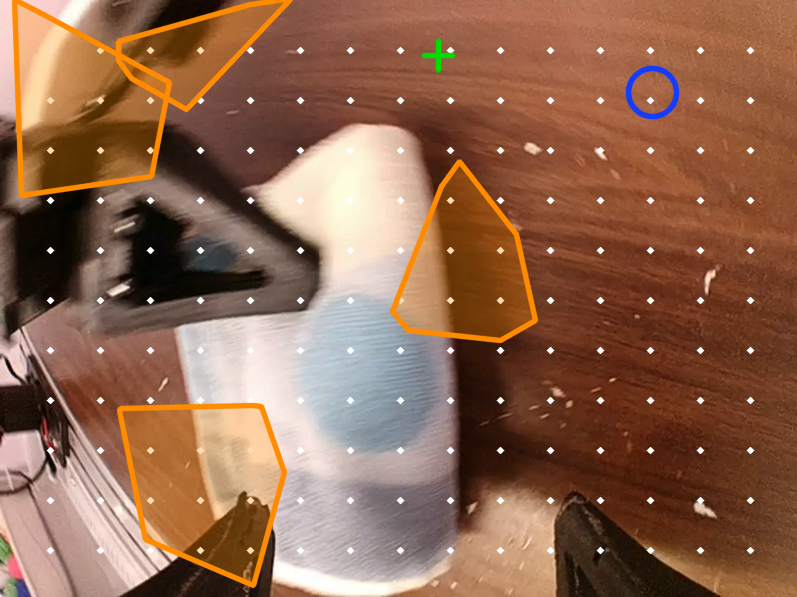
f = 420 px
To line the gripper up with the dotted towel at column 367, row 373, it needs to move 1.2 cm left.
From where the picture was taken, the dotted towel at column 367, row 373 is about 11.2 cm away.
